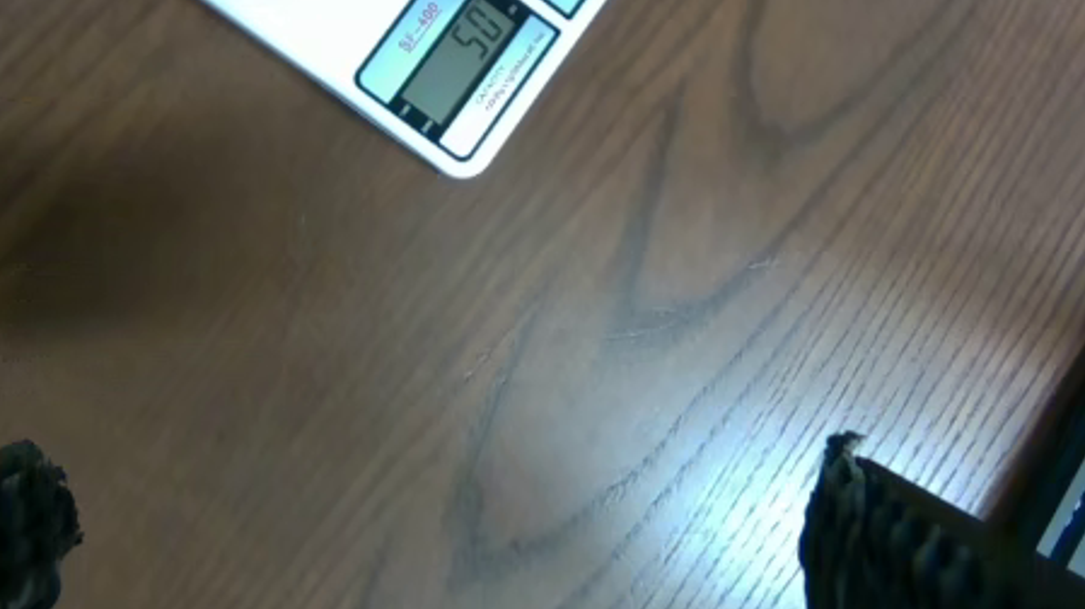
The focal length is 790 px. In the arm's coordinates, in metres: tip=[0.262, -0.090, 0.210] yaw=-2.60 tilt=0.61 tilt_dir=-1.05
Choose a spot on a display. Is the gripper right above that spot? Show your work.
Display: at (467, 37)
Going straight down, the gripper lands at: (430, 391)
Offset right in the image ≈ 0.013 m
Offset up in the image ≈ 0.139 m
Image right, in the arm's axes = (cos(yaw), sin(yaw)) = (cos(-2.60), sin(-2.60)) = (-0.857, -0.516)
Image up, in the arm's axes = (-sin(yaw), cos(yaw)) = (0.516, -0.857)
Move = offset right * image right + offset up * image up = 0.013 * (-0.857, -0.516) + 0.139 * (0.516, -0.857) = (0.061, -0.126) m
New position = tip + move = (0.262, -0.090) + (0.061, -0.126) = (0.323, -0.216) m
Distance to move = sqrt(0.061^2 + (-0.126)^2) = 0.140 m
Lined up (within 0.02 m)? 0.140 >= 0.02, so no
